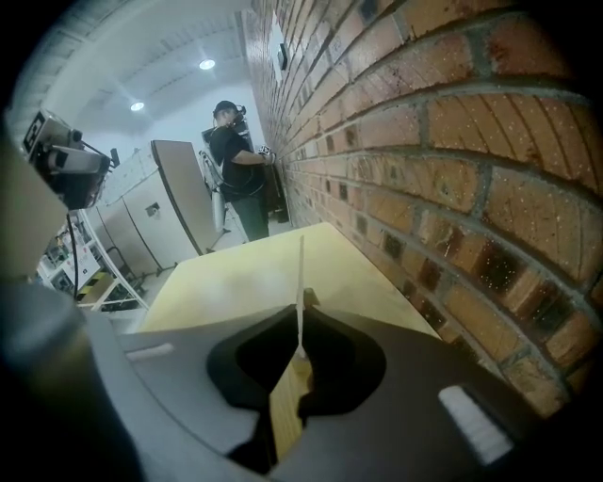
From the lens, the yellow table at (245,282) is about 319 mm away.
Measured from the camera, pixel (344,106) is 207 mm away.
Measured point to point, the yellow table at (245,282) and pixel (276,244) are 167 mm apart.
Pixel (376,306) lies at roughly 211 mm from the camera.
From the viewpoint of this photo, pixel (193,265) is 425 mm away.
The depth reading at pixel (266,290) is 291 mm.
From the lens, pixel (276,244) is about 451 mm away.
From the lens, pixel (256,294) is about 285 mm away.
